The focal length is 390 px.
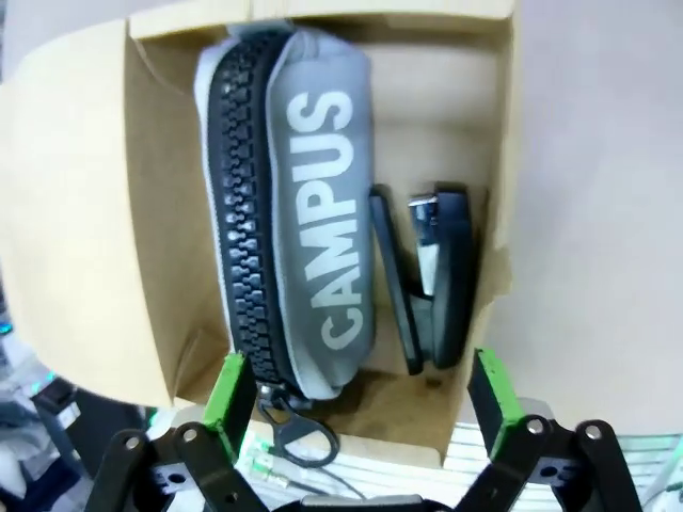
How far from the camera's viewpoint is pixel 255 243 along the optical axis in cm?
16.6

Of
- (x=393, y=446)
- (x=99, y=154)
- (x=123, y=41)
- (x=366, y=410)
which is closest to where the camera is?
(x=123, y=41)

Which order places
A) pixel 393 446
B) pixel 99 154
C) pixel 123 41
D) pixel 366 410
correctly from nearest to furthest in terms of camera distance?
pixel 123 41, pixel 99 154, pixel 393 446, pixel 366 410

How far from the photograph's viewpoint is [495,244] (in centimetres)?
15.6

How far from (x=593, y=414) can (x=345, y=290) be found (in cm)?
23.2

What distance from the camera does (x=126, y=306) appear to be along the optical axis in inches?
8.25

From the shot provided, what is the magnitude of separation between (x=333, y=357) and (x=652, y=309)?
228 millimetres

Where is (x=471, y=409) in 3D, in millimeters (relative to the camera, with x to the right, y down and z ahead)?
(101, 114, 277)

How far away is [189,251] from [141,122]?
0.308 ft

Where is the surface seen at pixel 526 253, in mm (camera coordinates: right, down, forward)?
(117, -7, 226)

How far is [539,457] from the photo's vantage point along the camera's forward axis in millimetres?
77

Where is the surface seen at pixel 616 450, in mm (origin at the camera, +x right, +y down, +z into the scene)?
(69, 47, 71)

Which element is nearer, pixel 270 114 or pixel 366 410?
pixel 270 114

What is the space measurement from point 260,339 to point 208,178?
7.9cm

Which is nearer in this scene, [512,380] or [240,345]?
[240,345]

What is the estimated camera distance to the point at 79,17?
0.24m

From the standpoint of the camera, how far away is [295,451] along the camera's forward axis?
0.743 feet

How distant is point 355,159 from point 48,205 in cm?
20.2

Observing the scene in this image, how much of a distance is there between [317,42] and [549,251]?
0.18 meters

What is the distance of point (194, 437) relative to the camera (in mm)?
90

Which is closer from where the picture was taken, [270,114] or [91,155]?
[270,114]

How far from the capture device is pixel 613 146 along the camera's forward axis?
0.19m

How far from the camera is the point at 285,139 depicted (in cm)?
17.3
